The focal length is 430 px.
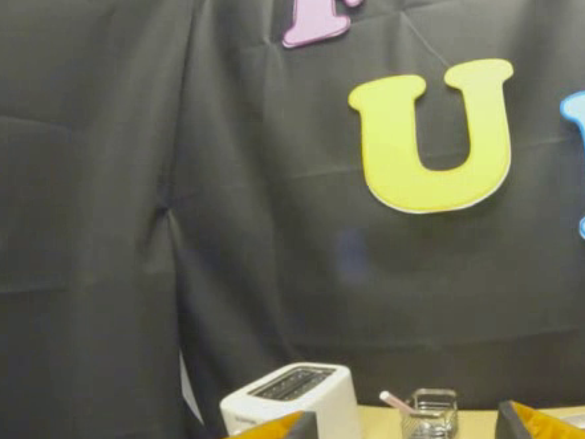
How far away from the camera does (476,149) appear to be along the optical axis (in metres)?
0.736

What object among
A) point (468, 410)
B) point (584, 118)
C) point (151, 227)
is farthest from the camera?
point (151, 227)

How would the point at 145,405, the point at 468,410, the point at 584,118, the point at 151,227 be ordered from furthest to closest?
the point at 151,227 > the point at 145,405 > the point at 468,410 > the point at 584,118

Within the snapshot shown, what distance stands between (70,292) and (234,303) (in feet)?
1.311

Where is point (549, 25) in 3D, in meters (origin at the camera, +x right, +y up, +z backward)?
(0.504, 0.465, -0.671)

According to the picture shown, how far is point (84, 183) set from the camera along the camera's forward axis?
0.926 metres

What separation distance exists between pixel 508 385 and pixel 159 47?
132.5 centimetres

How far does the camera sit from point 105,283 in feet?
3.012

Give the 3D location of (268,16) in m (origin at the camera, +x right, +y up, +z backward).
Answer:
(-0.102, 0.639, -1.077)

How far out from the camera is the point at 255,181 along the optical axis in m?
1.004

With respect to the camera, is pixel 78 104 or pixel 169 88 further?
pixel 169 88

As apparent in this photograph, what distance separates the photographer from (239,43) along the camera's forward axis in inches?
43.75

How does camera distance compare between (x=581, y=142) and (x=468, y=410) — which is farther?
(x=468, y=410)

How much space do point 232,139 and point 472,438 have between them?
0.907m

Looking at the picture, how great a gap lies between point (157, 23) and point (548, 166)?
116.2 cm

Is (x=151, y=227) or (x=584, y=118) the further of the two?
(x=151, y=227)

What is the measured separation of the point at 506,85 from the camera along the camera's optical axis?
719mm

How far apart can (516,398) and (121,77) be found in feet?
4.185

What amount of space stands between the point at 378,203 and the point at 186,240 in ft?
1.710

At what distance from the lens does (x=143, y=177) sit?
3.423ft

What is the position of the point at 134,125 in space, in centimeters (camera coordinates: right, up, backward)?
(-43.0, 26.8, -104.6)

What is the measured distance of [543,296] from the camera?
0.670 meters

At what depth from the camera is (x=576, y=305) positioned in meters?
0.636
